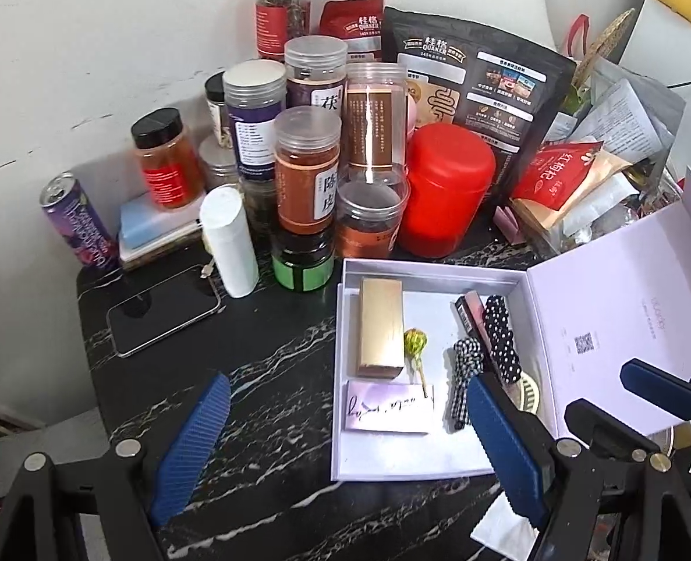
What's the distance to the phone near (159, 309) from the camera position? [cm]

38.3cm from the camera.

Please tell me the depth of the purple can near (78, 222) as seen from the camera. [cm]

It's about 32.3cm away.

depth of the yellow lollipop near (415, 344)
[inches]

Approximately 14.3in.

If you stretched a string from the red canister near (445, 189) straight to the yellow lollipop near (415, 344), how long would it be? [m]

Approximately 0.164m.

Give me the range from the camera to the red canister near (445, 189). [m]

Somewhere near 0.353m.

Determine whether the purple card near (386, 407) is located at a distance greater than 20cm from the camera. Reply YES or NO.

YES

